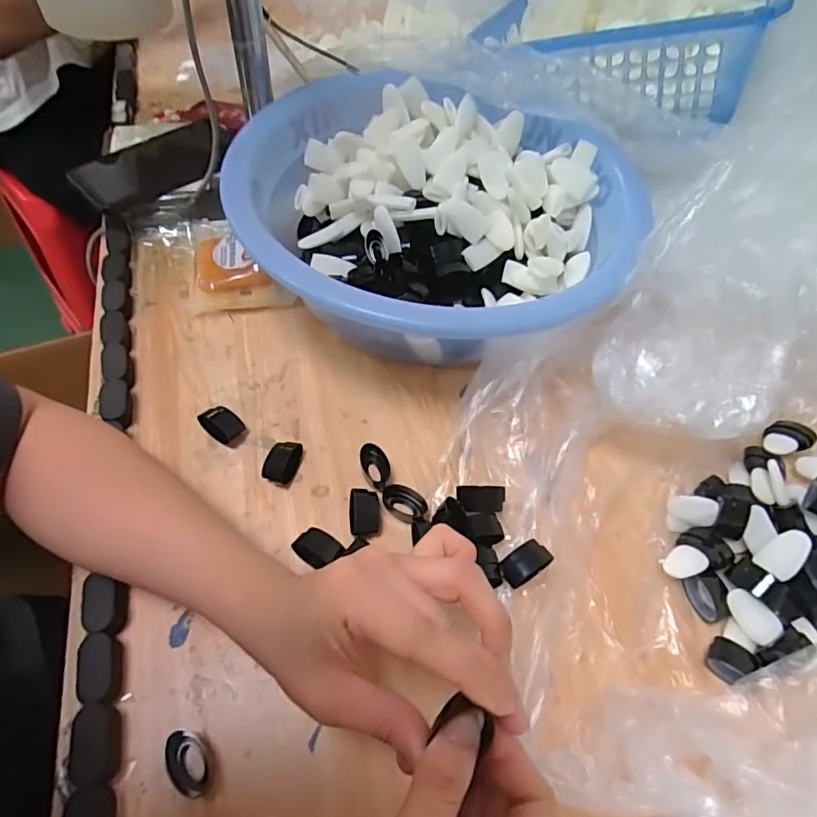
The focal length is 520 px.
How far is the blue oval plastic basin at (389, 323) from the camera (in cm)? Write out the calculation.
Edge pixels: (221, 167), (624, 281)
True size ≈ 37.7 cm
Size in the image = √((624 - 221)² + (281 - 167)²) = 419 px
Depth = focal length × true size / size in the image = 520 × 37.7 / 419 = 46.8 cm
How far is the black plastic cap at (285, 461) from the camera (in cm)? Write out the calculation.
Edge pixels: (291, 441), (274, 483)
True size ≈ 3.3 cm
Size in the image = √((291 - 274)² + (483 - 441)²) = 45 px
Depth = focal length × true size / size in the image = 520 × 3.3 / 45 = 38.1 cm
